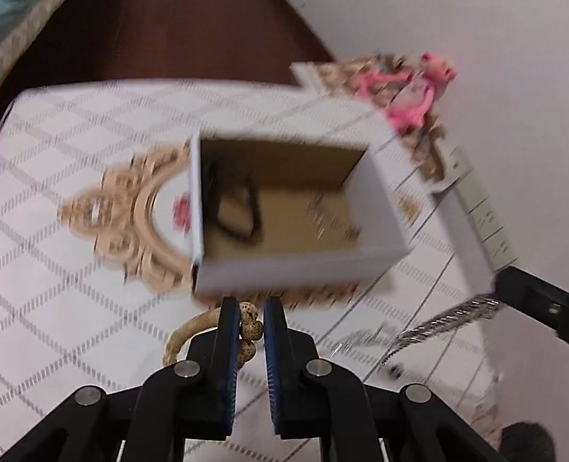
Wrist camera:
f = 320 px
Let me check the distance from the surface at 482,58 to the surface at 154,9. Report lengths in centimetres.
Looks like 162.5 centimetres.

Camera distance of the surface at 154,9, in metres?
I'd say 1.362 metres.

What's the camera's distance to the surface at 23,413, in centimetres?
I'd say 15.9 centimetres.

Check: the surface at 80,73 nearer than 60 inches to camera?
yes

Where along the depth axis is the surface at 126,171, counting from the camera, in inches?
I'd say 11.8 inches.

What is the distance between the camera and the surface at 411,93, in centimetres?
Approximately 80.5 centimetres.

